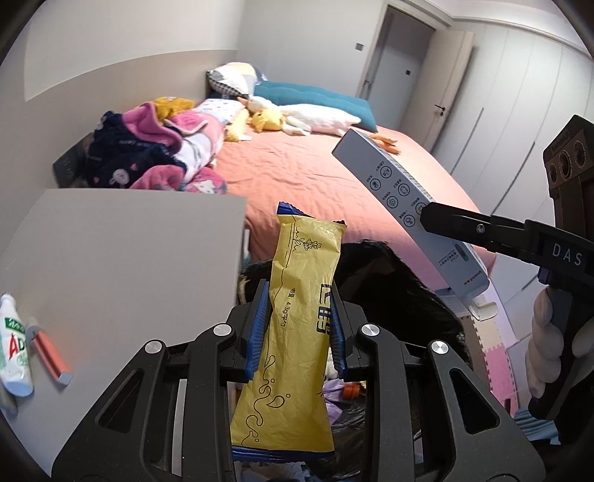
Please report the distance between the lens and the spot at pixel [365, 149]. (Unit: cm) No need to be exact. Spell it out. Fifteen centimetres.
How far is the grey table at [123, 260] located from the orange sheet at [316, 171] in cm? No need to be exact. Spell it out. Ninety-three centimetres.
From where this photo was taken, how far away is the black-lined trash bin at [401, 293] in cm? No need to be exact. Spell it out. Forty-four centimetres.
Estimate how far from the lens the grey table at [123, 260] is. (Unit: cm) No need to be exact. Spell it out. Twenty-three centimetres.
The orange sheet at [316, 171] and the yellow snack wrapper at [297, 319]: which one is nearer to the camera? The yellow snack wrapper.
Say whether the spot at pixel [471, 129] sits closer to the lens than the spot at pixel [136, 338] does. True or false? False.
